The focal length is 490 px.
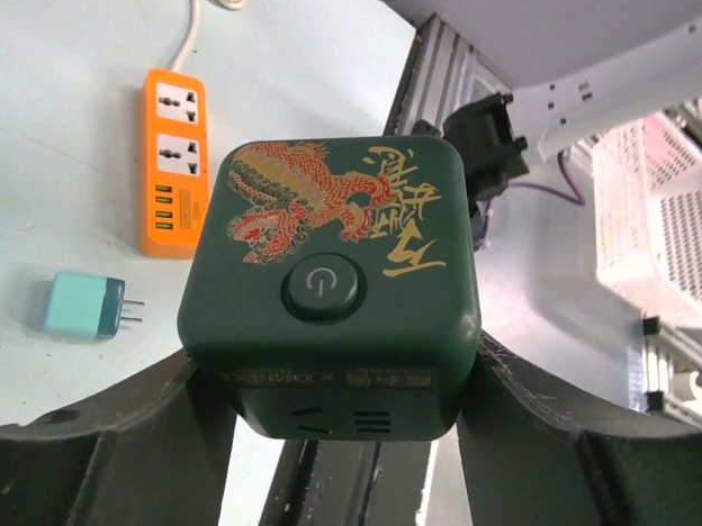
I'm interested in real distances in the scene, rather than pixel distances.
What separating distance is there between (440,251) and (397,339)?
0.020 meters

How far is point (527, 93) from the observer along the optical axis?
44.5cm

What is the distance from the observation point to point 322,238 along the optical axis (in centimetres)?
9.7

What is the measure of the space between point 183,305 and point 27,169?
34.8cm

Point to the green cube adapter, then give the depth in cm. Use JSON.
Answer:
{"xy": [330, 286], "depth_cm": 8.8}

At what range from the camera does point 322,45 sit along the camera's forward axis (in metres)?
0.569

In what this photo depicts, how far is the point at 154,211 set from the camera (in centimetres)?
37.0

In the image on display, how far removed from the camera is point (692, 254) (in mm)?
818

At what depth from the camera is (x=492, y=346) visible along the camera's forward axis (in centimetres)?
11.1

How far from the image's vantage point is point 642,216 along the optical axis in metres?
0.689

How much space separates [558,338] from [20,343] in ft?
1.944

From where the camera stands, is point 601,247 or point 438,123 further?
point 601,247

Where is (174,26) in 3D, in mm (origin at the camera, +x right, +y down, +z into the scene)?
(-171, -230, 467)

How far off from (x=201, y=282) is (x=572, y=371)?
64.5cm

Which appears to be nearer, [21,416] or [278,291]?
[278,291]

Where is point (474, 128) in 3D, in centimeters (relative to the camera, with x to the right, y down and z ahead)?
(11.8, -12.9, 46.2)

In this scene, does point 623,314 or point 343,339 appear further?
point 623,314

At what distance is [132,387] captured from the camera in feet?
0.294
